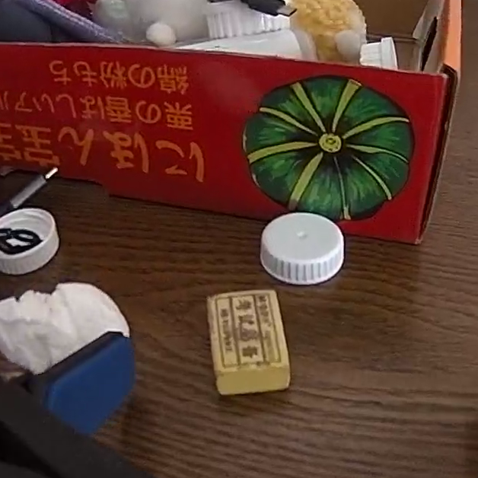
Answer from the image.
Q: What distance is the cardboard box located at (248,136) from the camera at? No need to be exact.
A: The distance from the camera to the cardboard box located at (248,136) is 20 cm.
Q: is the small gold bar-shaped block located at (243,321) over 5 cm wide
A: No.
Q: Between the small gold bar-shaped block located at (243,321) and the white tissue located at (36,332), which is further from where the shot was taken?
A: Of the white tissue located at (36,332) and the small gold bar-shaped block located at (243,321), the more remote from the camera is the small gold bar-shaped block.
Q: Set the gripper width for the white ribbed cap located at (303,246): how wide is it? No need to be exact.
A: A gripper closing on the white ribbed cap located at (303,246) needs an opening of about 3 cm.
